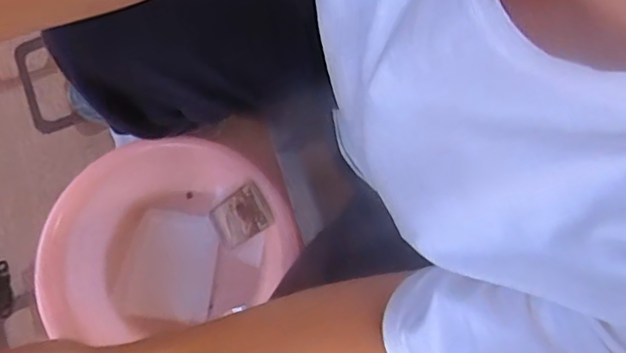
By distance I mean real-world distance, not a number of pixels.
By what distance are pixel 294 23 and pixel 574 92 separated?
1.270ft

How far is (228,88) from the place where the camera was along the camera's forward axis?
54.6 cm

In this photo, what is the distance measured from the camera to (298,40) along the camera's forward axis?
54.3 cm

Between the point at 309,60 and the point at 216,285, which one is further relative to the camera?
the point at 216,285

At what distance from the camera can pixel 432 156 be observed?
0.250 meters

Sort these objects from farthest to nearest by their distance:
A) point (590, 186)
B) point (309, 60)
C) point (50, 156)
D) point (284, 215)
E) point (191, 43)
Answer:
point (50, 156), point (284, 215), point (309, 60), point (191, 43), point (590, 186)

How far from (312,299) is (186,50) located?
0.884 ft

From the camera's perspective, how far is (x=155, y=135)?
686 millimetres

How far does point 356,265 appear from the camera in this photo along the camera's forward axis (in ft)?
1.725

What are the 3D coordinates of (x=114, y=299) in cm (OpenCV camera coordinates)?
(-31.5, 19.5, 86.9)

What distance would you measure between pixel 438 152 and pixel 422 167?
19 mm

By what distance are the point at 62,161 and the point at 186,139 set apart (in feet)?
1.154

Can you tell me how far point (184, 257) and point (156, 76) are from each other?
0.443 meters

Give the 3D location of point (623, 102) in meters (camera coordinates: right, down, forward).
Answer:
(0.099, -0.023, 0.173)

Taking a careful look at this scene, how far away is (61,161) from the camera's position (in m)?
1.011

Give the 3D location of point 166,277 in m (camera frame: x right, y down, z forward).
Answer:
(-0.236, 0.163, 0.881)

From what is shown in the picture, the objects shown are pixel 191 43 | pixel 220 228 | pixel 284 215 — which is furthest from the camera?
pixel 220 228

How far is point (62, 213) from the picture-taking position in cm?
78.8

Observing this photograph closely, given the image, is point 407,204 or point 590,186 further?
point 407,204

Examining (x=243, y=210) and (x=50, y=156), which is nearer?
(x=243, y=210)

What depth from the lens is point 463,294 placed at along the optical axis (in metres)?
0.279

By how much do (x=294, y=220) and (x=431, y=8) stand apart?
1.965 feet

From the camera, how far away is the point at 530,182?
213mm
